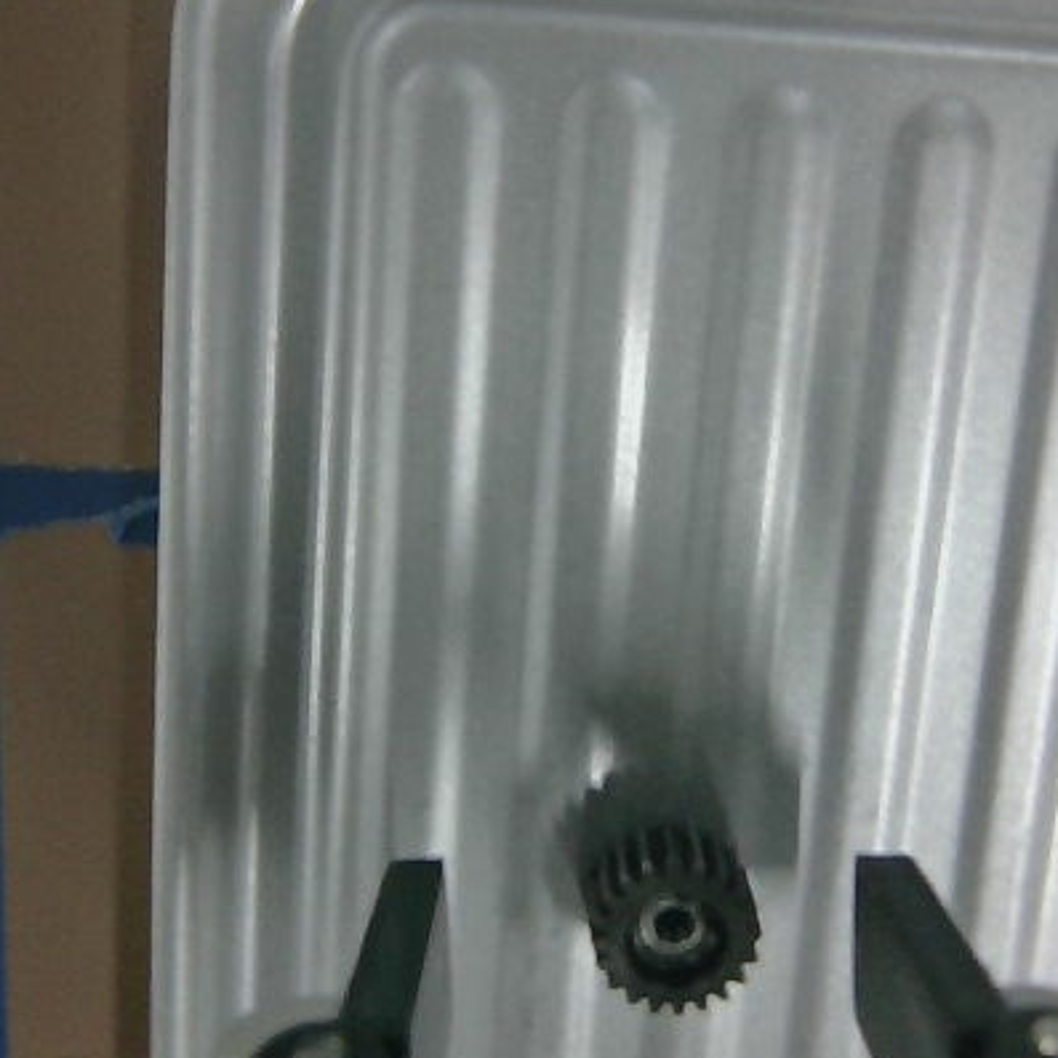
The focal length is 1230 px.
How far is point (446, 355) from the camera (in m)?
0.153
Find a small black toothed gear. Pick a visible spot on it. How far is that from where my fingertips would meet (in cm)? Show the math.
Where the fingertips would meet: pixel (651, 934), depth ~ 16.0 cm
Small black toothed gear: pixel (667, 894), depth ~ 15.4 cm
Forward = object depth - fingertip depth = 15.4 - 16.0 = -0.6 cm
Right of the fingertips ~ 0.2 cm
Down from the fingertips ~ -0.7 cm
Total distance = sqrt(forward**2 + right**2 + down**2) = sqrt((-0.6)**2 + 0.2**2 + (-0.7)**2) = 0.9 cm
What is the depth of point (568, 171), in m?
0.150
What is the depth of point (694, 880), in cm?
15.4
